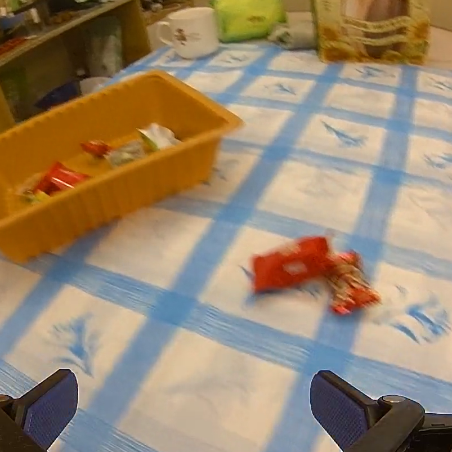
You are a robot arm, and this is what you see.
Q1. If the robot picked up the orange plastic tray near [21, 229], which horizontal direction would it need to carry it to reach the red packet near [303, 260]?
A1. right

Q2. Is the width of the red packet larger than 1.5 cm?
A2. Yes.

